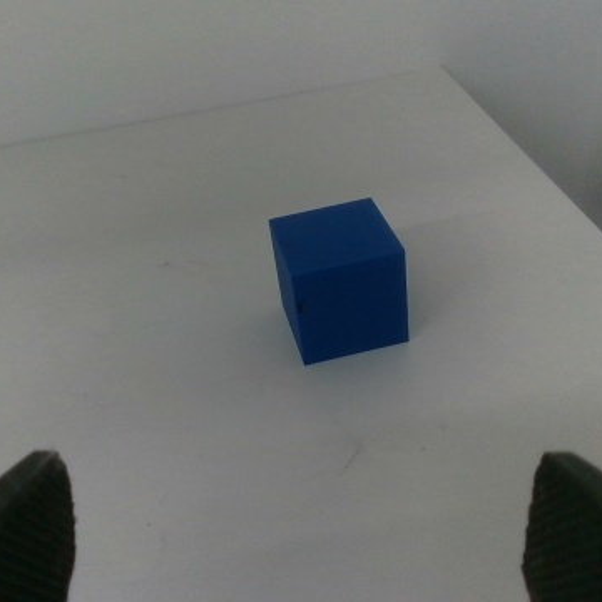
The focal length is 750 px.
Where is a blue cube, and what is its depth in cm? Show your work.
Position in the image: (338, 249)
Opposite edges: (328, 208), (359, 352)
Apparent size = sqrt((359 - 328)**2 + (352 - 208)**2) = 147 px
Physical size ~ 6.9 cm
Depth = focal length * physical size / apparent size = 750 * 6.9 / 147 = 35.2 cm
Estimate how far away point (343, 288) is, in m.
0.33
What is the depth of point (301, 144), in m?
0.55
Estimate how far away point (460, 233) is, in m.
0.42
